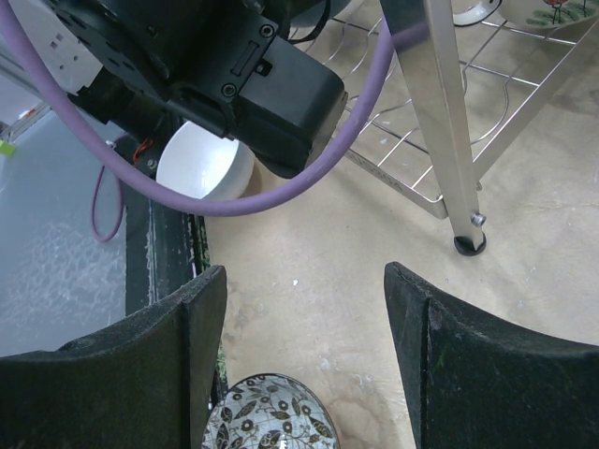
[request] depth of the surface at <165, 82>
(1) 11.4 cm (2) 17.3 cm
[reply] (2)
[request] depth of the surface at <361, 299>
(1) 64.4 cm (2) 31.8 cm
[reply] (2)
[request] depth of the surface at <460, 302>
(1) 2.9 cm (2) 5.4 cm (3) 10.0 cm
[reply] (3)
